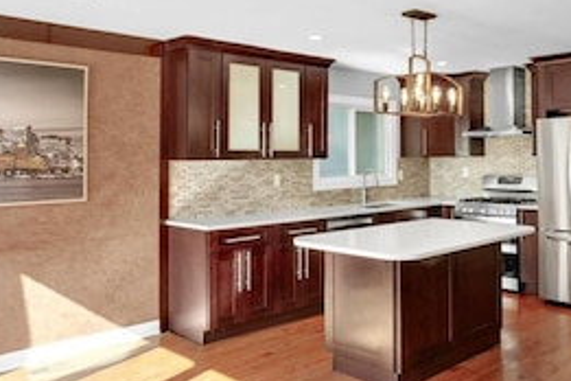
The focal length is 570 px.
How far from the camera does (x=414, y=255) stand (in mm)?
3098

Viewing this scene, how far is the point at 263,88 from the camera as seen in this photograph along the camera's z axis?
524 centimetres

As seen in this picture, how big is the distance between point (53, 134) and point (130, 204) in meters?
0.79

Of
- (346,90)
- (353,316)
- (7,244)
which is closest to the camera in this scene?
(353,316)

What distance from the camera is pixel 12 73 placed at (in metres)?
4.30

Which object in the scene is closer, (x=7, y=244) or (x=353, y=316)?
(x=353, y=316)

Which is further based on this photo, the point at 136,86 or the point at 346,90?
the point at 346,90

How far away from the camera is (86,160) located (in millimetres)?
4652

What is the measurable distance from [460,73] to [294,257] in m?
3.04

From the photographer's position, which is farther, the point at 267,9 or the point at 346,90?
the point at 346,90

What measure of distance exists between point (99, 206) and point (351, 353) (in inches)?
90.8

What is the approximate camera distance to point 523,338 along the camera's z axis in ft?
14.0

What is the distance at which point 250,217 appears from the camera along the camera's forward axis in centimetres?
520

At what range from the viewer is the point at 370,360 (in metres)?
3.59

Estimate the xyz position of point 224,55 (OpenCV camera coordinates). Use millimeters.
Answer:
(-470, -1151, 4984)

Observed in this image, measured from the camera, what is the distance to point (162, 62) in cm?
501

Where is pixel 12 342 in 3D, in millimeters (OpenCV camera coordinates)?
(-1842, 1056, 4408)

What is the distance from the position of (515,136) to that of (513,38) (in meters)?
2.08

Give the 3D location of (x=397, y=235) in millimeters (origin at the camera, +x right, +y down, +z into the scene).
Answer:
(794, 307, 3849)

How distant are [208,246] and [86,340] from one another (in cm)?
116

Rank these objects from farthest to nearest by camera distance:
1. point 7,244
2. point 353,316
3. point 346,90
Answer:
point 346,90
point 7,244
point 353,316

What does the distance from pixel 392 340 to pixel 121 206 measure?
2525 millimetres

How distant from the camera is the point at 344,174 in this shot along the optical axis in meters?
6.32
